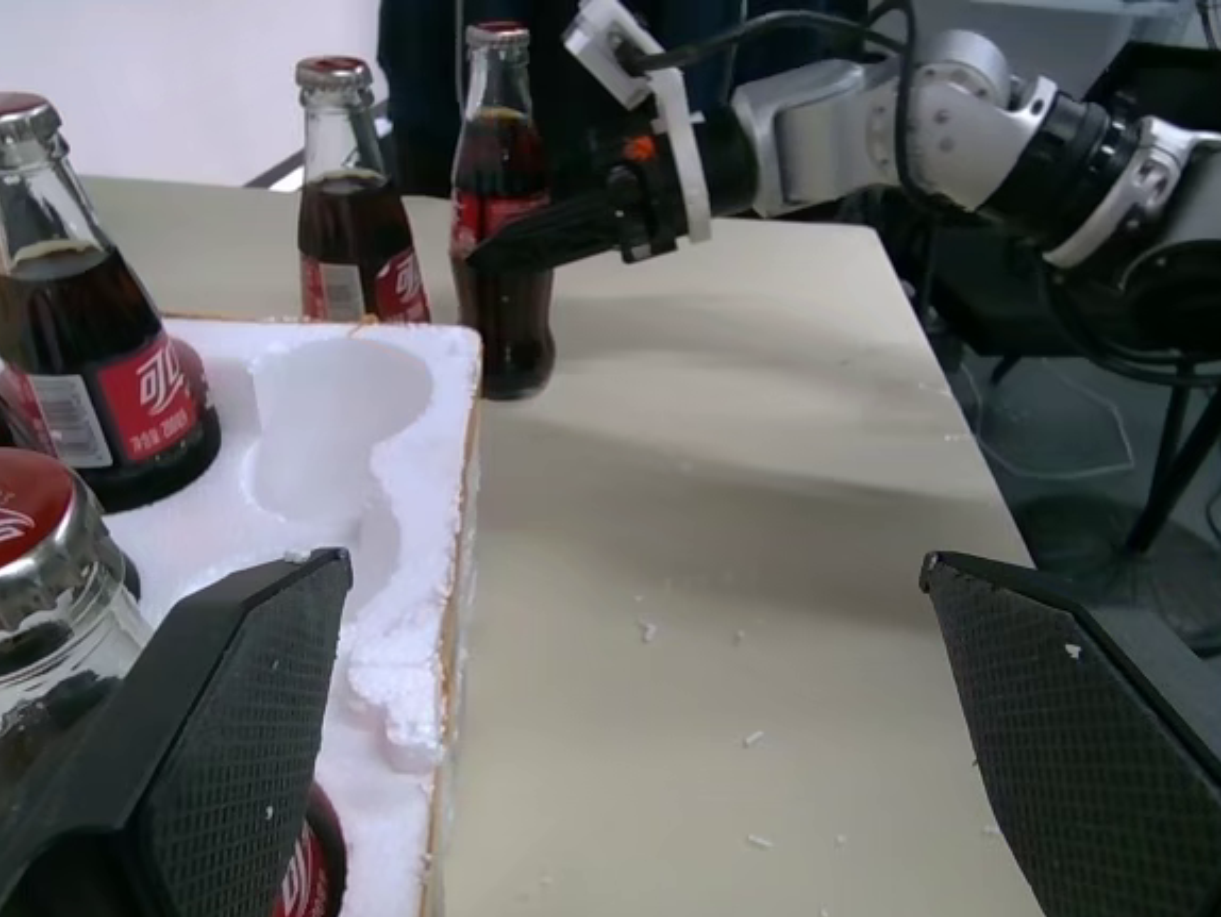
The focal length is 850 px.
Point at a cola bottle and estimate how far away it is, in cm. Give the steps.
Pixel: (503, 164)
Edge pixels: (454, 212), (532, 209)
Apparent size = √((532 − 454)² + (212 − 209)²) = 78 px
Real size ≈ 3.8 cm
Distance = focal length × real size ÷ apparent size = 850 × 3.8 ÷ 78 = 41.4 cm
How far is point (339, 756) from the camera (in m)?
0.168
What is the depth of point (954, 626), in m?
0.098
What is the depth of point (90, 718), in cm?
6.5
